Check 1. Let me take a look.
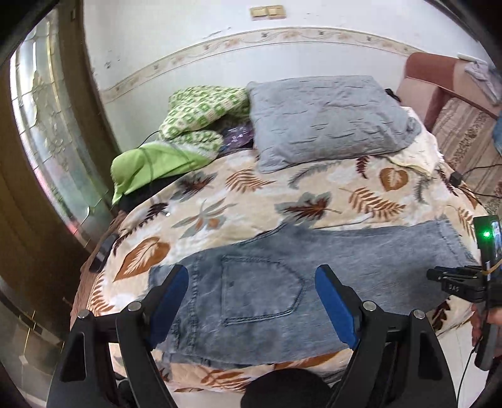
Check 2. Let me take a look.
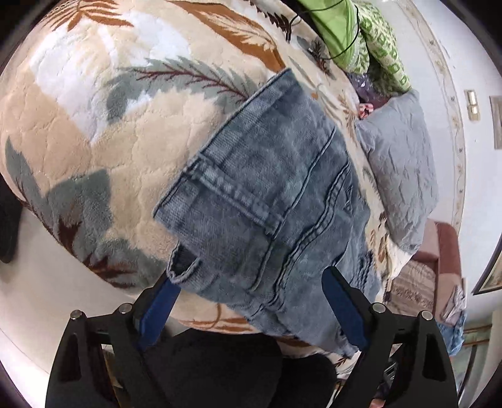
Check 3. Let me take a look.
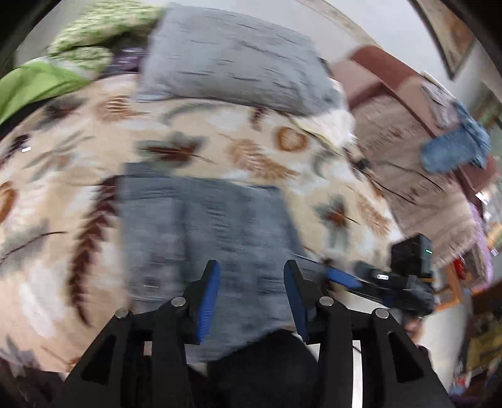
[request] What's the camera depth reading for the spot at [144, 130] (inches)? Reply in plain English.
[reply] The camera is separated from the spot at [144, 130] by 13.0 inches.
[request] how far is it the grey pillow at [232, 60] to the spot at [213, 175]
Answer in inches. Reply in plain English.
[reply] The distance of the grey pillow at [232, 60] from the spot at [213, 175] is about 14.2 inches.
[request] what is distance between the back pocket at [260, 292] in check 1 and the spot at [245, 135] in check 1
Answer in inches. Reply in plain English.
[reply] The 3D distance between the back pocket at [260, 292] in check 1 and the spot at [245, 135] in check 1 comes to 26.5 inches.
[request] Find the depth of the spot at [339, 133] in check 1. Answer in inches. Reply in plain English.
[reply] In camera coordinates, the spot at [339, 133] in check 1 has a depth of 21.2 inches.
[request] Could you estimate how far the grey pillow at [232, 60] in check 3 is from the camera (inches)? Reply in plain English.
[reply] The grey pillow at [232, 60] in check 3 lies at roughly 15.6 inches from the camera.
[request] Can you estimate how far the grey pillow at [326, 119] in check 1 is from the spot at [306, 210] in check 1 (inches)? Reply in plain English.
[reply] The spot at [306, 210] in check 1 and the grey pillow at [326, 119] in check 1 are 13.7 inches apart.
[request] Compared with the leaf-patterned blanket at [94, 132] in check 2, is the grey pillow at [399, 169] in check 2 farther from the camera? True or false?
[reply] true
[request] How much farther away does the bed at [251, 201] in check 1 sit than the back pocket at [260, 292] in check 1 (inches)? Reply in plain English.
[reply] The extra depth of the bed at [251, 201] in check 1 over the back pocket at [260, 292] in check 1 is 9.3 inches.
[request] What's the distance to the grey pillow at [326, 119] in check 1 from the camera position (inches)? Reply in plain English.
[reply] The grey pillow at [326, 119] in check 1 appears at a camera distance of 21.6 inches.
